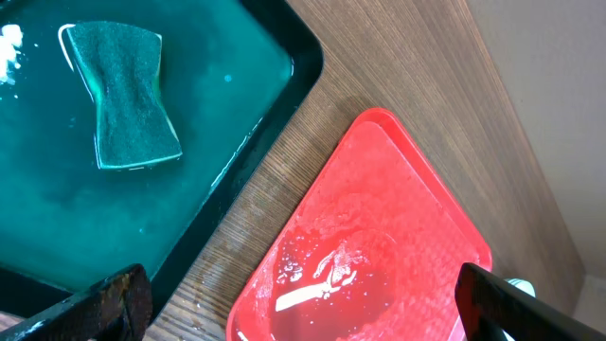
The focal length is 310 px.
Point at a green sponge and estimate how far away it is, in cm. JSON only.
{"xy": [116, 47], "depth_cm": 18.8}
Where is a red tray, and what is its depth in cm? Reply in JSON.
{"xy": [352, 280], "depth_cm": 35.9}
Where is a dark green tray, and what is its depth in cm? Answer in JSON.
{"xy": [28, 296], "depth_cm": 18.7}
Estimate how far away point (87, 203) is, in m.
0.211
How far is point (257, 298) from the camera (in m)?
0.292
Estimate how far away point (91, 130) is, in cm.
20.9
